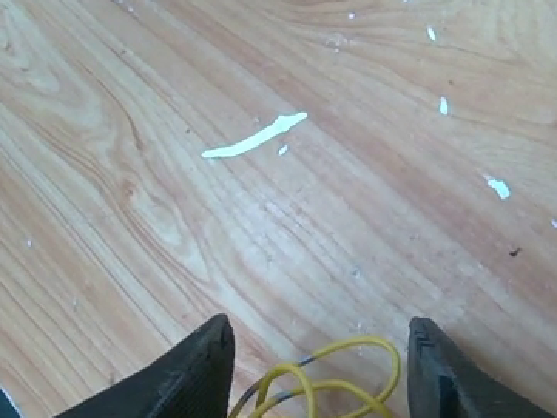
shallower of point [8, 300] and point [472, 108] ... Point [472, 108].
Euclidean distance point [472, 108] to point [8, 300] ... 6 inches.
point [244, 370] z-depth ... 7 inches.
